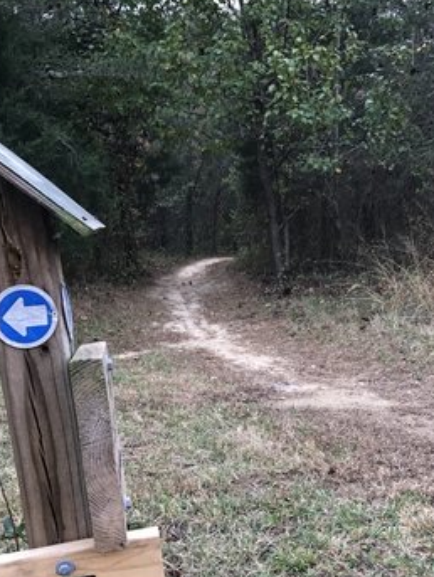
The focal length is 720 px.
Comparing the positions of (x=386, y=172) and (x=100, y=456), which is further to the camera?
(x=386, y=172)

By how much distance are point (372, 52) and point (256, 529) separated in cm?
1011

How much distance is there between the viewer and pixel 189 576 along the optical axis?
260 centimetres

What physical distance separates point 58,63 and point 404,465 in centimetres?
1032

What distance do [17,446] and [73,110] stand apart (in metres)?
13.2

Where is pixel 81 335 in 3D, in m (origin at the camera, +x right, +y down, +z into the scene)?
(-1.88, 0.67, 10.23)

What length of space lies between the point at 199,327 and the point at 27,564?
386 inches

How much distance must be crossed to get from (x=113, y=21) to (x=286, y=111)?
14.0ft

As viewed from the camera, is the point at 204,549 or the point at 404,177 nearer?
the point at 204,549

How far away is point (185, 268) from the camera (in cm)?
2228

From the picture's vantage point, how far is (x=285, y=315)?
10.9 meters

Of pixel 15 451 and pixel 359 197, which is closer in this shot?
pixel 15 451

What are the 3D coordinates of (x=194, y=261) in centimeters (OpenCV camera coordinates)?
(-76, -91, 2525)

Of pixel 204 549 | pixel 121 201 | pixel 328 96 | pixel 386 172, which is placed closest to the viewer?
pixel 204 549

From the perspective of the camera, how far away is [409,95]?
36.5 feet

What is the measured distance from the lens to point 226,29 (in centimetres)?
1127

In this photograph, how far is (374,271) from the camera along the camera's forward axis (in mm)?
11890

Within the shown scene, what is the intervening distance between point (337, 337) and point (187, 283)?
387 inches

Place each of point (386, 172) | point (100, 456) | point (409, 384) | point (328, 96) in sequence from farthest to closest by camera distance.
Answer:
1. point (386, 172)
2. point (328, 96)
3. point (409, 384)
4. point (100, 456)

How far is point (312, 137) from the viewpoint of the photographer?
39.9ft

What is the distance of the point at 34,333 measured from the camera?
57.1 inches

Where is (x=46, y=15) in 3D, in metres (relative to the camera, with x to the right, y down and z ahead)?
(-2.70, -4.32, 12.18)

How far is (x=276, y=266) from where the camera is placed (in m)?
13.6
